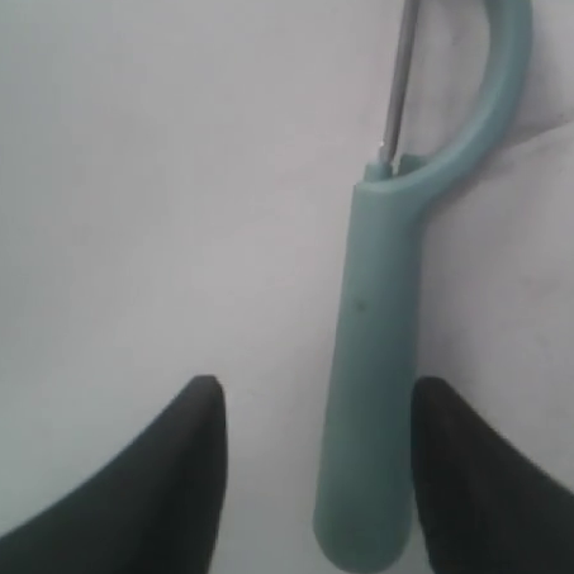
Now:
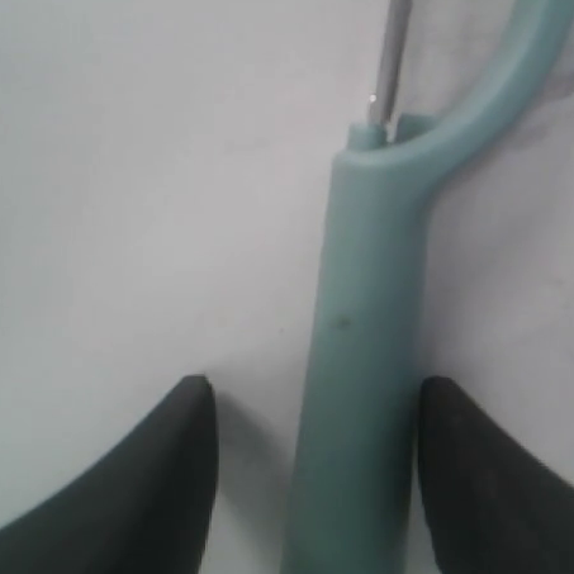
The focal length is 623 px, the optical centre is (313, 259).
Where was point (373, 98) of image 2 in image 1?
[382, 143]
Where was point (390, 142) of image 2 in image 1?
[395, 174]
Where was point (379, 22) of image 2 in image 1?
[385, 88]
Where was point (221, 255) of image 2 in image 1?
[267, 261]
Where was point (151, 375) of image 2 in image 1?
[212, 356]
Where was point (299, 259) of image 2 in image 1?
[327, 264]
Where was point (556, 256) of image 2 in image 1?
[525, 262]
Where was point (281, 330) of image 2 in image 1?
[313, 320]
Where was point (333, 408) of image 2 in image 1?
[354, 374]
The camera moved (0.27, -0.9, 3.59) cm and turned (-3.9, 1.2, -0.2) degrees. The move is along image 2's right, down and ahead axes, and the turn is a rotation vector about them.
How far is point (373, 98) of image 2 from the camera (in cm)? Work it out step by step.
In image 1: (382, 143)
Lens distortion: small
Without the rotation = (382, 143) rotated by (3.9, -1.2, 0.2) degrees = (370, 99)
Parallax in x = 370 - 373 = -3 px, too small to triangulate
Depth: about 10.8 cm
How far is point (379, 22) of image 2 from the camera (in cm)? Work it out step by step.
In image 1: (385, 88)
Lens distortion: small
Without the rotation = (385, 88) rotated by (3.9, -1.2, 0.2) degrees = (374, 42)
Parallax in y = 42 - 22 = 20 px
Pixels from centre = 42 - 259 = -217 px
Depth = (focal length * move down - pixels from centre * move ahead) / parallax = (623 * (-0.9) - (-217) * 3.59) / 20 = (-560.7 - (-779.03)) / 20 = 218.33 / 20 = 10.9 cm
